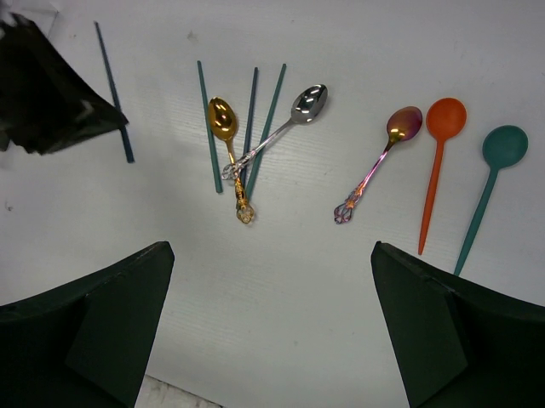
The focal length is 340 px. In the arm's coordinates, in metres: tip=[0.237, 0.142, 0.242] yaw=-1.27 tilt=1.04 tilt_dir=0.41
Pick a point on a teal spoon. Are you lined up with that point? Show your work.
Teal spoon: pixel (506, 144)
Going straight down, the gripper lands at: (310, 257)
Error right in the picture ≈ 0.209 m
Error up in the picture ≈ 0.117 m
Picture right, in the arm's axes = (cos(yaw), sin(yaw)) = (cos(-1.27), sin(-1.27)) = (0.296, -0.955)
Picture up, in the arm's axes = (-sin(yaw), cos(yaw)) = (0.955, 0.296)
Move = error right * picture right + error up * picture up = 0.209 * (0.296, -0.955) + 0.117 * (0.955, 0.296) = (0.174, -0.165) m
Goal = tip + move = (0.237, 0.142) + (0.174, -0.165) = (0.411, -0.023) m
Length of the move = sqrt(0.174^2 + (-0.165)^2) = 0.240 m
Lined up (within 0.02 m)? 0.240 >= 0.02, so no
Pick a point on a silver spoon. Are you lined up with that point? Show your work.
Silver spoon: pixel (309, 102)
Going straight down, the gripper lands at: (310, 257)
Error right in the picture ≈ 0.004 m
Error up in the picture ≈ 0.180 m
Picture right, in the arm's axes = (cos(yaw), sin(yaw)) = (cos(-1.27), sin(-1.27)) = (0.296, -0.955)
Picture up, in the arm's axes = (-sin(yaw), cos(yaw)) = (0.955, 0.296)
Move = error right * picture right + error up * picture up = 0.004 * (0.296, -0.955) + 0.180 * (0.955, 0.296) = (0.173, 0.049) m
Goal = tip + move = (0.237, 0.142) + (0.173, 0.049) = (0.410, 0.191) m
Length of the move = sqrt(0.173^2 + 0.049^2) = 0.180 m
Lined up (within 0.02 m)? 0.180 >= 0.02, so no
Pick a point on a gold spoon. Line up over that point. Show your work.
Gold spoon: pixel (222, 118)
Going straight down, the gripper lands at: (310, 257)
Error right in the picture ≈ -0.103 m
Error up in the picture ≈ 0.169 m
Picture right, in the arm's axes = (cos(yaw), sin(yaw)) = (cos(-1.27), sin(-1.27)) = (0.296, -0.955)
Picture up, in the arm's axes = (-sin(yaw), cos(yaw)) = (0.955, 0.296)
Move = error right * picture right + error up * picture up = -0.103 * (0.296, -0.955) + 0.169 * (0.955, 0.296) = (0.131, 0.148) m
Goal = tip + move = (0.237, 0.142) + (0.131, 0.148) = (0.368, 0.290) m
Length of the move = sqrt(0.131^2 + 0.148^2) = 0.198 m
Lined up already (within 0.02 m)? 0.198 >= 0.02, so no
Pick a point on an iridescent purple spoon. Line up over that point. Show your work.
Iridescent purple spoon: pixel (404, 125)
Going straight down, the gripper lands at: (310, 257)
Error right in the picture ≈ 0.108 m
Error up in the picture ≈ 0.146 m
Picture right, in the arm's axes = (cos(yaw), sin(yaw)) = (cos(-1.27), sin(-1.27)) = (0.296, -0.955)
Picture up, in the arm's axes = (-sin(yaw), cos(yaw)) = (0.955, 0.296)
Move = error right * picture right + error up * picture up = 0.108 * (0.296, -0.955) + 0.146 * (0.955, 0.296) = (0.171, -0.060) m
Goal = tip + move = (0.237, 0.142) + (0.171, -0.060) = (0.408, 0.082) m
Length of the move = sqrt(0.171^2 + (-0.060)^2) = 0.181 m
Lined up already (within 0.02 m)? 0.181 >= 0.02, so no
